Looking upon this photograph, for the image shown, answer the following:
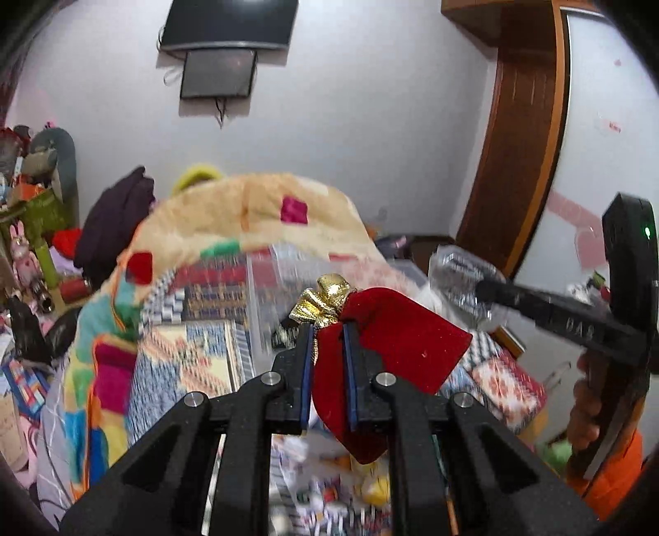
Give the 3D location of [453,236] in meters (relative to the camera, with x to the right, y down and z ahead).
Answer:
(1.199, -0.285, 2.252)

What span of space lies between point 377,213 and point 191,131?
4.610 feet

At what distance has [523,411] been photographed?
0.232 metres

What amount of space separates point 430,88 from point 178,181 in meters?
1.807

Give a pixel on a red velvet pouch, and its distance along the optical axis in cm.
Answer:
(396,330), 11.6 cm

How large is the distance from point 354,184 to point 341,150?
0.264 meters

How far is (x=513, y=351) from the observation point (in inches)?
40.83

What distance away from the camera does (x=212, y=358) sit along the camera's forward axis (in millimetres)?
250

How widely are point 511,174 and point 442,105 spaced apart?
0.751 metres

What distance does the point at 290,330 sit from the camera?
277 mm

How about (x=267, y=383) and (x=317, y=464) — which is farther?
(x=317, y=464)

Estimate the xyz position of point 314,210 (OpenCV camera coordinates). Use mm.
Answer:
(-48, -170, 769)

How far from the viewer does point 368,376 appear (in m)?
0.080

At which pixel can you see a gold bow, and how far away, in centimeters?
(325,299), 14.7 centimeters

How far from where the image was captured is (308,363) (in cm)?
9.0

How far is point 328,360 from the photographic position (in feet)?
0.365

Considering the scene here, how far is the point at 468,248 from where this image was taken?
2043 mm

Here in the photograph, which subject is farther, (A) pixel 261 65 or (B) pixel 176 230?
(A) pixel 261 65

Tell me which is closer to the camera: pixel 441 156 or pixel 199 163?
pixel 199 163
